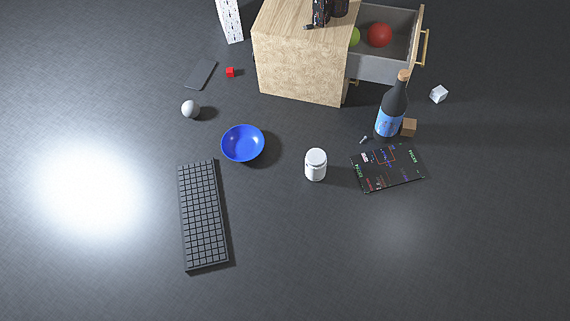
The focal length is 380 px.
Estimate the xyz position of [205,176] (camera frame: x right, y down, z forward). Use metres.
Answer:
(-0.259, 0.051, 1.217)

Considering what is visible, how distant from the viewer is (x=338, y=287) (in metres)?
1.04

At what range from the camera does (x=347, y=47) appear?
3.617ft

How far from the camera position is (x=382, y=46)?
49.17 inches

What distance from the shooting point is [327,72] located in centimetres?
121.3

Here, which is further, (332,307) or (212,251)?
(212,251)

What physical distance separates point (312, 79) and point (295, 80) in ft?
0.20

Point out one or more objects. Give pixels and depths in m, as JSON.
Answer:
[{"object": "phone", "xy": [200, 74], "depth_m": 1.446}, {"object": "book", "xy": [386, 167], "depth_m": 1.212}, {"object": "bottle", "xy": [392, 109], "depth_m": 1.111}, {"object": "keyboard", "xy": [201, 215], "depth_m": 1.150}]

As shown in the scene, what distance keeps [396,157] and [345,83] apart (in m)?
0.30

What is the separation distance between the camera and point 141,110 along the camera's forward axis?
1.38 metres

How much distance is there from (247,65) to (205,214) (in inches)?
24.87

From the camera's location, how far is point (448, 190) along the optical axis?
1.17 meters

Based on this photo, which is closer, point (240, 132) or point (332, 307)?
point (332, 307)

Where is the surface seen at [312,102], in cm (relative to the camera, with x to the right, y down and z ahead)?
(10.1, -21.1, 136.4)

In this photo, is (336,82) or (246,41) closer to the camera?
(336,82)

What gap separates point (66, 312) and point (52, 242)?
22.5cm

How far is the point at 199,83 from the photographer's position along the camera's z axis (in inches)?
56.12

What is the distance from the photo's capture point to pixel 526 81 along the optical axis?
1.37 m
